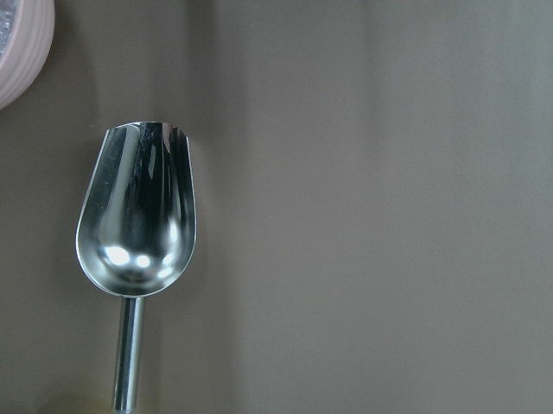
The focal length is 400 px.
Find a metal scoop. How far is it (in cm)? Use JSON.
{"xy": [136, 222], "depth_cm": 33.2}
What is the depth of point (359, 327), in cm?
36.9
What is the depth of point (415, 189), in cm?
35.6
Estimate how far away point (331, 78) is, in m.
0.349
